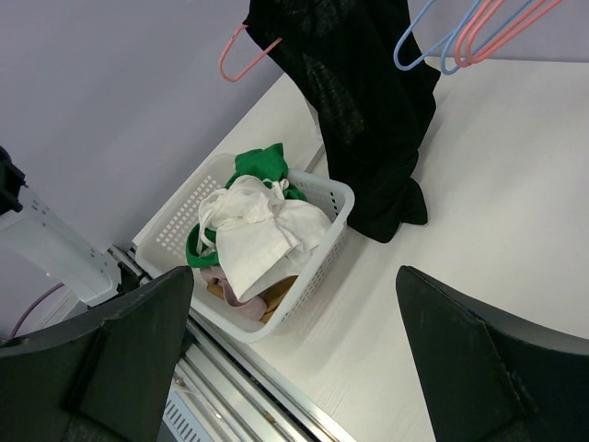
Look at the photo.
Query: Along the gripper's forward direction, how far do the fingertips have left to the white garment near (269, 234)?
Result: 23.8cm
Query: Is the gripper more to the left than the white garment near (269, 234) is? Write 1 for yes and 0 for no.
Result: 0
